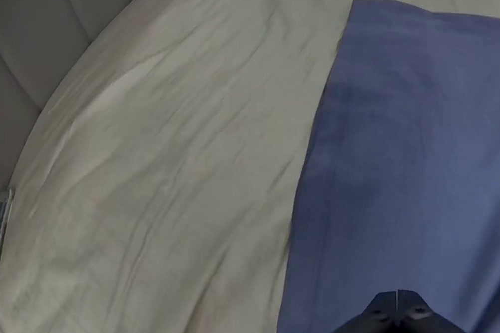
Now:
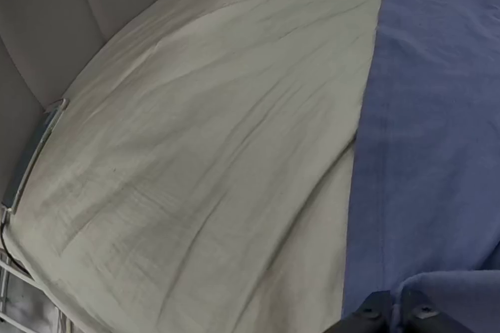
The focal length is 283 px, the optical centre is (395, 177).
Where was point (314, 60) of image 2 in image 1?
[190, 152]
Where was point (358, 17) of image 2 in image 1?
[246, 72]
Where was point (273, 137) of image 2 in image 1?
[152, 264]
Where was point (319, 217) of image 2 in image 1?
out of view
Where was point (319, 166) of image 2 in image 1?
[189, 303]
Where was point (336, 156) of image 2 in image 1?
[202, 290]
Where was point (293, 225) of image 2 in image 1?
out of view
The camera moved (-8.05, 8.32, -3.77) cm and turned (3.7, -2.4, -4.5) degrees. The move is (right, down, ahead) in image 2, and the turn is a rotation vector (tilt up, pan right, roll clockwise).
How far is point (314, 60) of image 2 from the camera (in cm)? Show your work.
Match in image 1: (190, 152)
Lens distortion: too large to triangulate
Depth: about 22.9 cm
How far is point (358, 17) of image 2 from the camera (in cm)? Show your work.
Match in image 1: (246, 72)
Lens distortion: too large to triangulate
Depth: about 27.7 cm
